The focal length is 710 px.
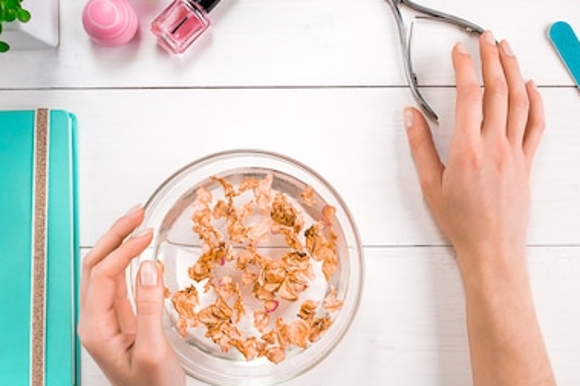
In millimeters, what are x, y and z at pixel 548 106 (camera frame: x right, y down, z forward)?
(264, -89, 707)

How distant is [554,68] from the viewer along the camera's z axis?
0.71 m

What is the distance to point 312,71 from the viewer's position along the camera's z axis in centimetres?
72

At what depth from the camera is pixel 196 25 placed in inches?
28.2

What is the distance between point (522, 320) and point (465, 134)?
0.19m

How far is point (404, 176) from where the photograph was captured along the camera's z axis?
2.35ft

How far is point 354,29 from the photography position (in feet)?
2.37

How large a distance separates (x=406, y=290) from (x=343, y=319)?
0.07 metres

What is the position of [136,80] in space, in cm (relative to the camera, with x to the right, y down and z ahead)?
(-15, -11, 74)

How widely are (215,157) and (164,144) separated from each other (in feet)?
0.24

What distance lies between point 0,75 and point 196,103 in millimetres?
201

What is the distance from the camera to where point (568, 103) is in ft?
2.31

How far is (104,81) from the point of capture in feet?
2.44

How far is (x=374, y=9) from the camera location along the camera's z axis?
72cm

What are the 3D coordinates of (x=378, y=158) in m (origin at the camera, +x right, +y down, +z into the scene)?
(0.09, -0.04, 0.72)

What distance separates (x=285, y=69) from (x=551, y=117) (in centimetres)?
28

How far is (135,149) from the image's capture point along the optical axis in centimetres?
74

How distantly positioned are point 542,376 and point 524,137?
23cm
